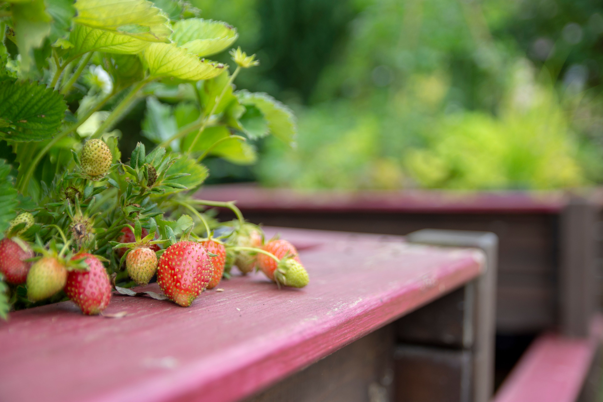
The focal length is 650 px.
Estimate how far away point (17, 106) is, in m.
0.33
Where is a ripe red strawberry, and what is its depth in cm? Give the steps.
Pixel: (184, 272)
Opposite edges: (176, 303), (193, 241)
Apparent size = sqrt((193 - 176)^2 + (303 - 241)^2) = 64 px
Real size: about 3.1 cm
Distance from the camera = focal length * real size / apparent size = 650 * 3.1 / 64 = 31.5 cm
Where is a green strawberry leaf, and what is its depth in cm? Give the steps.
Pixel: (103, 42)
Opposite edges: (69, 39), (148, 46)
Apparent size = sqrt((148 - 69)^2 + (46 - 39)^2) = 79 px
Real size: about 3.9 cm
Distance from the camera = focal length * real size / apparent size = 650 * 3.9 / 79 = 32.1 cm
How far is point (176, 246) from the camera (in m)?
0.32
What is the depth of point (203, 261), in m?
0.32
